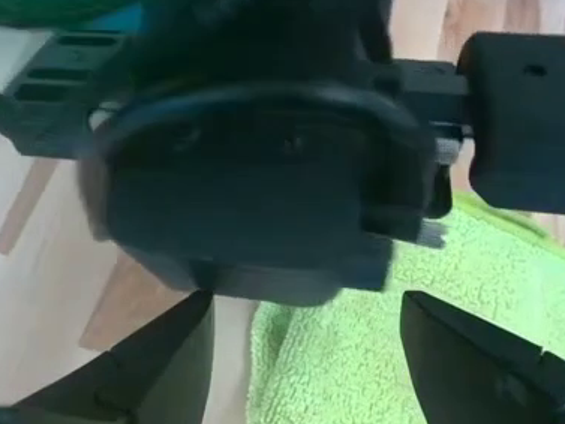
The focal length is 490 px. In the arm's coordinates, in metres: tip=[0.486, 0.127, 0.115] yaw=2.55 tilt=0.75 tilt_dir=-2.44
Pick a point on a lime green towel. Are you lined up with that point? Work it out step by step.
Lime green towel: at (336, 415)
Going straight down, the gripper lands at: (309, 308)
Offset right in the image ≈ 0.051 m
Offset up in the image ≈ -0.025 m
Image right, in the arm's axes = (cos(yaw), sin(yaw)) = (cos(2.55), sin(2.55)) = (-0.830, 0.558)
Image up, in the arm's axes = (-sin(yaw), cos(yaw)) = (-0.558, -0.830)
Move = offset right × image right + offset up × image up = 0.051 × (-0.830, 0.558) + (-0.025) × (-0.558, -0.830) = (-0.028, 0.049) m
Goal = tip + move = (0.486, 0.127) + (-0.028, 0.049) = (0.458, 0.176) m
Distance to move = √((-0.028)² + 0.049²) = 0.056 m
Lined up (within 0.02 m)? 0.056 ≥ 0.02, so no
